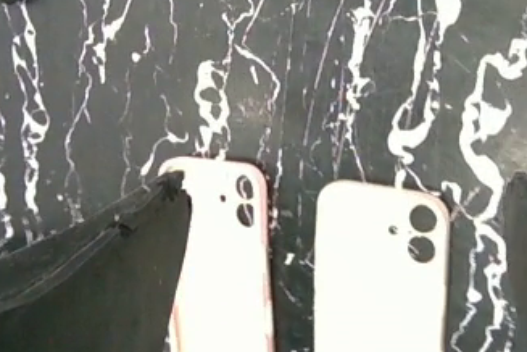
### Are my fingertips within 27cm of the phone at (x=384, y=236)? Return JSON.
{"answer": true}

